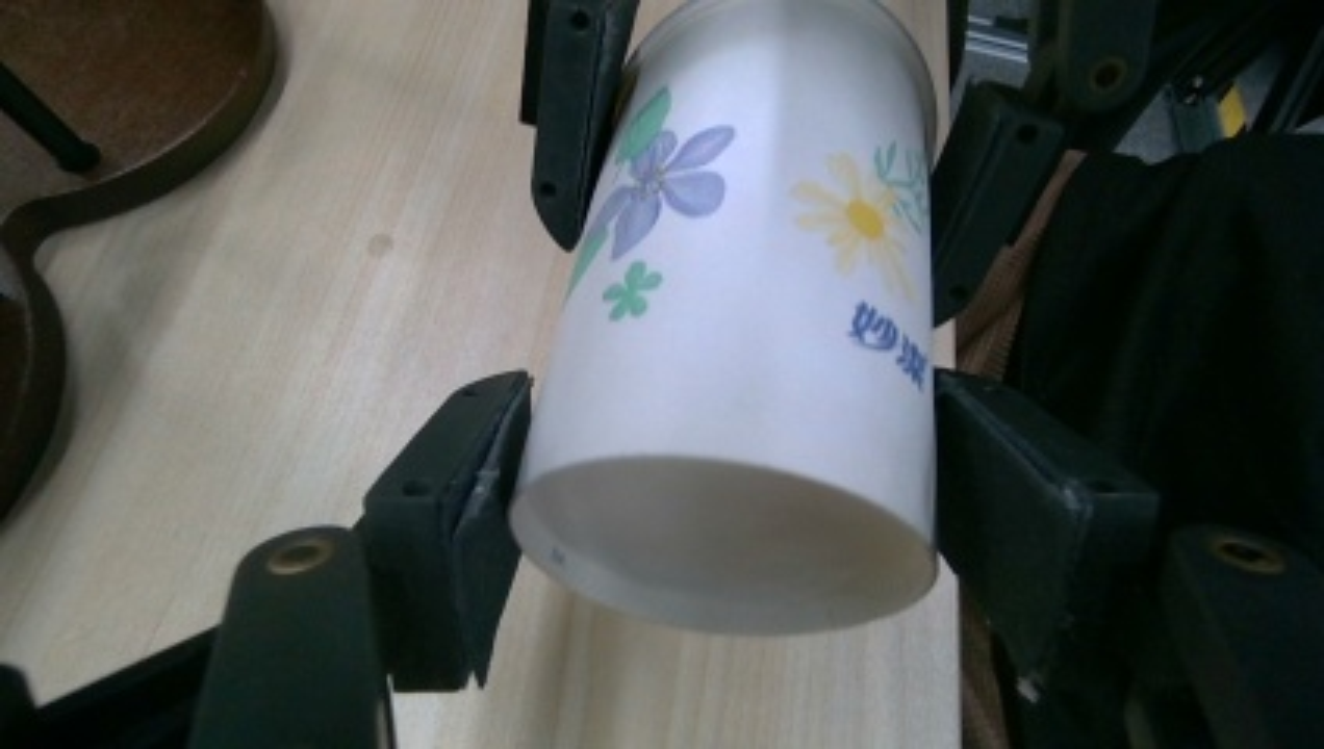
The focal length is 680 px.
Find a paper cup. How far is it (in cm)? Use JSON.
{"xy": [722, 500], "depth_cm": 6.5}
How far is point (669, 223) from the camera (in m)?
0.075
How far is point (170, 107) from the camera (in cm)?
16.0
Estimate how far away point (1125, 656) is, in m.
0.063
